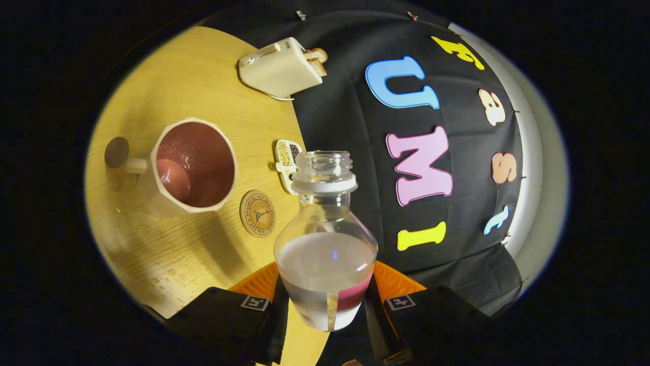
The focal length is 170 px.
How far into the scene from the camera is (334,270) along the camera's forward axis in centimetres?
7.6

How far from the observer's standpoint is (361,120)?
24.08 inches

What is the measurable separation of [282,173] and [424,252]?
2.965ft

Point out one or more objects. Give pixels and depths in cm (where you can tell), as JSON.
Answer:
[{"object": "white toaster", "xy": [276, 68], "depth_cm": 25.5}, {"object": "clear uncapped bottle", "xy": [325, 239]}, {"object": "round cork coaster", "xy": [257, 213], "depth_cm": 26.9}, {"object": "white faceted cup", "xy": [190, 165]}, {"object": "wooden table", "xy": [177, 253]}, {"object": "small white dish", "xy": [287, 160], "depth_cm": 42.0}]

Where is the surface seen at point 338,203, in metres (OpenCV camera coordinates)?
(0.005, 0.008, 0.087)

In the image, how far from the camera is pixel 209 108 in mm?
200

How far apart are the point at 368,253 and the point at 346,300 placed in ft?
0.134

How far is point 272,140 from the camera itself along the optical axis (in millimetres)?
394

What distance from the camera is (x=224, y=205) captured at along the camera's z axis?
0.210 meters

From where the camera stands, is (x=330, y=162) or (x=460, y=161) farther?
(x=460, y=161)

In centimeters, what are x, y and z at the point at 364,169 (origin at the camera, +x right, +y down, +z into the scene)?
(14.7, -9.6, 67.9)

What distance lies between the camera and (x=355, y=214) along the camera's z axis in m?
0.755

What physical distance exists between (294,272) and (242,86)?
451mm

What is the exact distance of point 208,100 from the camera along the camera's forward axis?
7.69 inches

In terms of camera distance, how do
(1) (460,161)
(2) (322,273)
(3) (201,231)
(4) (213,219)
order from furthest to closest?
(1) (460,161) > (4) (213,219) > (3) (201,231) > (2) (322,273)

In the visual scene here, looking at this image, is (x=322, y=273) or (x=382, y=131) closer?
(x=322, y=273)

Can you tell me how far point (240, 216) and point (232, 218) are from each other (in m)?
0.017

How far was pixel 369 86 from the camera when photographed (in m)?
0.551
